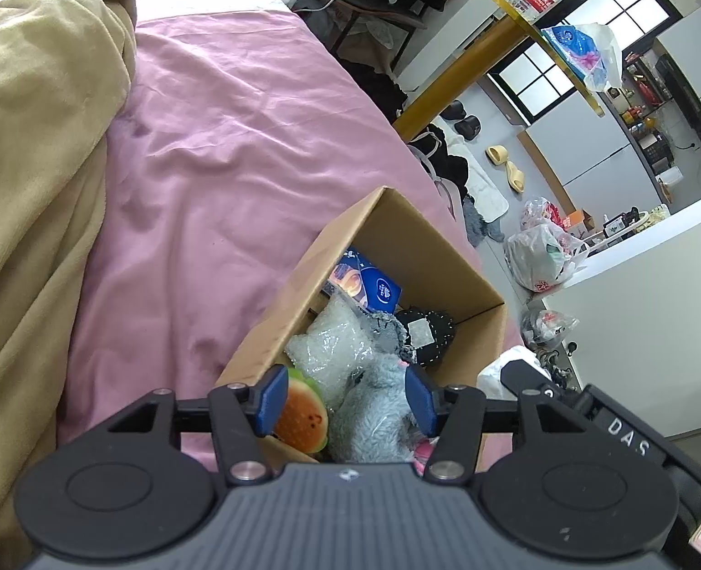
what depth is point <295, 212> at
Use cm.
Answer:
roughly 28.8cm
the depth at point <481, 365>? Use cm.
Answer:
roughly 23.8cm
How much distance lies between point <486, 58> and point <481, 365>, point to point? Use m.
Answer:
roughly 0.692m
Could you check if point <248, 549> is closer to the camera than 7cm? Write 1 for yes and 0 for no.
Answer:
1
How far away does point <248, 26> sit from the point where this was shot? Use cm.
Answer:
roughly 34.9cm
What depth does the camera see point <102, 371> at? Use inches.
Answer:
roughly 6.3in
